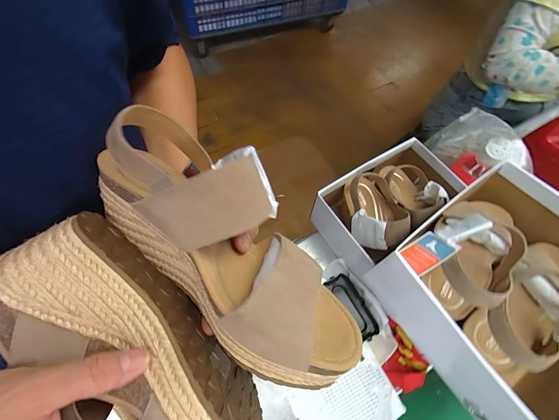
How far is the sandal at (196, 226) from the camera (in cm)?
18.0
